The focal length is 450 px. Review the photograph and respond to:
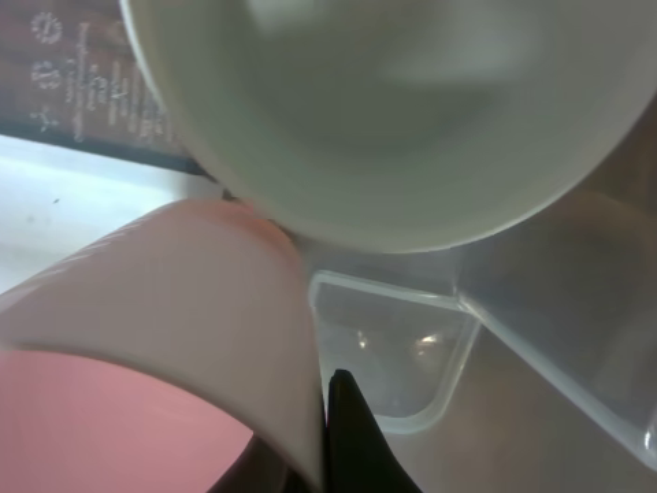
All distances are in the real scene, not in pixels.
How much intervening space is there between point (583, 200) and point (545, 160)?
0.09 metres

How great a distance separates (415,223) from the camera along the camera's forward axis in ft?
0.38

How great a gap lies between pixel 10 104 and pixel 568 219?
0.22 meters

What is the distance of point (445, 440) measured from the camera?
0.730 feet

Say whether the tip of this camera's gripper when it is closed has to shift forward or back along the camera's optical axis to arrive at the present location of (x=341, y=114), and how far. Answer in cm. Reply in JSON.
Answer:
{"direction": "forward", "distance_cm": 5.8}

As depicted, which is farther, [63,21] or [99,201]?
[99,201]

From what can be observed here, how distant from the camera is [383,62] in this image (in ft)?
0.49

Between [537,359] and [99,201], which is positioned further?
[537,359]

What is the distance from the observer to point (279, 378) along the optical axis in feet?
0.27

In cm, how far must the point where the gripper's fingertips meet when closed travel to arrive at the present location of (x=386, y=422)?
13.5

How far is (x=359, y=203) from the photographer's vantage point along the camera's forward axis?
0.396 feet

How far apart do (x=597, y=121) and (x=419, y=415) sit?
0.517 feet

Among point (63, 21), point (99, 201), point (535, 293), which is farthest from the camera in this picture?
point (535, 293)

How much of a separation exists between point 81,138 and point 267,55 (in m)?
0.07

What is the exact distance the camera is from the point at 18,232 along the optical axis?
0.17 m

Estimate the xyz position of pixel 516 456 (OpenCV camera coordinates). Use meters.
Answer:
(0.097, 0.108, 0.230)

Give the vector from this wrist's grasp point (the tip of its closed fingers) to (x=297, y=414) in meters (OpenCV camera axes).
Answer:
(-0.002, -0.005, -0.018)

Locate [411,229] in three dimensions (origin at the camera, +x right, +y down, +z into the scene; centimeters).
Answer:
(2.1, -0.4, 11.3)

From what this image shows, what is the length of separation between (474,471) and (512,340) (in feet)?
0.26

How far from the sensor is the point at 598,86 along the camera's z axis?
0.11 metres

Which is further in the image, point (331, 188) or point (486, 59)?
point (486, 59)

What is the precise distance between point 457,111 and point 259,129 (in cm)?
6.8

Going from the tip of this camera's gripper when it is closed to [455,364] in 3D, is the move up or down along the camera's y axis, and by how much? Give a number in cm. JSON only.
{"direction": "down", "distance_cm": 2.1}

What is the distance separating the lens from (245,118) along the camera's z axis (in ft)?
0.42

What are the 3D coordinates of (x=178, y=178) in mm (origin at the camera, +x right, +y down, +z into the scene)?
(-57, -26, 167)

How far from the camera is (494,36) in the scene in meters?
0.15

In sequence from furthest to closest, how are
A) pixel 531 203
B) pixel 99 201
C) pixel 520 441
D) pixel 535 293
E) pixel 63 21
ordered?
pixel 520 441 > pixel 535 293 > pixel 99 201 > pixel 63 21 > pixel 531 203
